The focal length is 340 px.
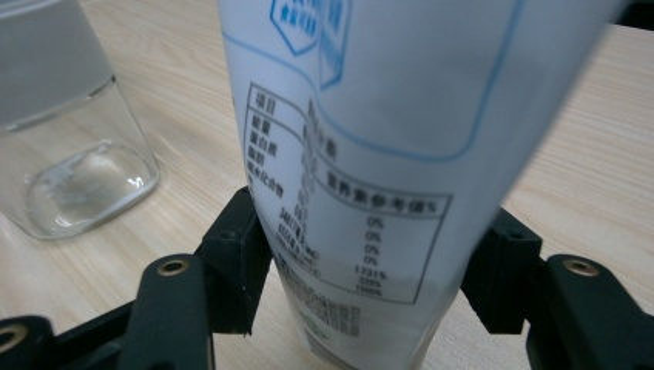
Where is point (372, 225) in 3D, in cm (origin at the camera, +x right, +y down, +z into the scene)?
(0.7, 0.6, 5.2)

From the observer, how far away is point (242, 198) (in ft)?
0.29

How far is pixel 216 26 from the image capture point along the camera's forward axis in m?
0.38

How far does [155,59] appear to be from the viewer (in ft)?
1.06

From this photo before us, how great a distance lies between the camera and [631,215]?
18.1cm

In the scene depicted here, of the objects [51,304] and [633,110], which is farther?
[633,110]

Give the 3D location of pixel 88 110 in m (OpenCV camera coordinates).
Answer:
(-0.110, -0.034, 0.153)

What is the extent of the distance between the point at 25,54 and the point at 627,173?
0.31m

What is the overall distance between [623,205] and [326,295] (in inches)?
8.02

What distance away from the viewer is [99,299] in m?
0.15

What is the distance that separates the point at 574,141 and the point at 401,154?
244 mm

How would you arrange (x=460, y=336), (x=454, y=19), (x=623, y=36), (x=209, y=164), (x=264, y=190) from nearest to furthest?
(x=454, y=19) < (x=264, y=190) < (x=460, y=336) < (x=209, y=164) < (x=623, y=36)

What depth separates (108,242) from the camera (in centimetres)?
17.1

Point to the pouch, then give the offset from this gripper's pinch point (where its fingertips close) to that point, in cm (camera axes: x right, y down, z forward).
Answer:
(386, 154), offset (-0.1, -1.0, -6.8)

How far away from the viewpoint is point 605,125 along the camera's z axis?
0.24 metres

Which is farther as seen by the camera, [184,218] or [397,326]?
[184,218]

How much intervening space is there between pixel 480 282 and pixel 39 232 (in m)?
0.21

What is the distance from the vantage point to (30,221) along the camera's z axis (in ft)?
0.56
